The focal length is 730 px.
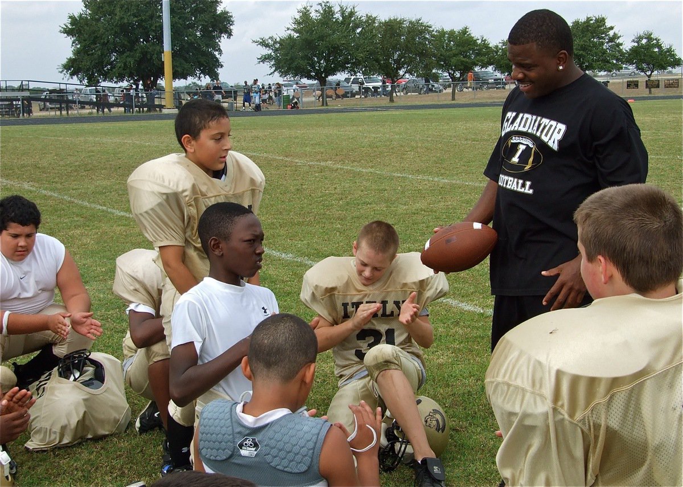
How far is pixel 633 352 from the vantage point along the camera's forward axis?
1.62 meters

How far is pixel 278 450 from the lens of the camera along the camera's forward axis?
83.5 inches

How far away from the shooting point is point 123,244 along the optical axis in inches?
302

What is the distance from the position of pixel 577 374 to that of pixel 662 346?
203mm

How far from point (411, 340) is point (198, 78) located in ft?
183

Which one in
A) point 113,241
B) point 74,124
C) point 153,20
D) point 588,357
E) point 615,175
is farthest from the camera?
point 153,20

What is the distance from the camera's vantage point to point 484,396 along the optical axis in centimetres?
404

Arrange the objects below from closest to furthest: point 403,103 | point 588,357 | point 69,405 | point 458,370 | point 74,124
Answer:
point 588,357, point 69,405, point 458,370, point 74,124, point 403,103

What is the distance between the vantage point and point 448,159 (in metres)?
13.2

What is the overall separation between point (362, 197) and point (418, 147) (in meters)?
5.47

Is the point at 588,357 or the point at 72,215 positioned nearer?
the point at 588,357

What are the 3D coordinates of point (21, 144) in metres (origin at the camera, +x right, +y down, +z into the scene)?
(-7.57, -2.34, 17.16)

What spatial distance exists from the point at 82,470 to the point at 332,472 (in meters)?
1.78

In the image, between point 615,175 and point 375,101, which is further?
point 375,101

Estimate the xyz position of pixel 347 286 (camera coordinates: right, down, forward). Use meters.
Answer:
(0.03, 0.22, 3.68)

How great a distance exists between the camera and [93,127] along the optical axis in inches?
911

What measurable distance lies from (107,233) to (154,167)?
5023 mm

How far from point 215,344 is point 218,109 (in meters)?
1.21

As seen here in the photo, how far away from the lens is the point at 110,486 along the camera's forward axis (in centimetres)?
328

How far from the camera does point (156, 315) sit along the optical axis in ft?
12.3

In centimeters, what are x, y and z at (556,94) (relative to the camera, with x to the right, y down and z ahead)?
(92, -64, 311)

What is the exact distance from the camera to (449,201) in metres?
9.38

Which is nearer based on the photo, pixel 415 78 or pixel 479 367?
pixel 479 367
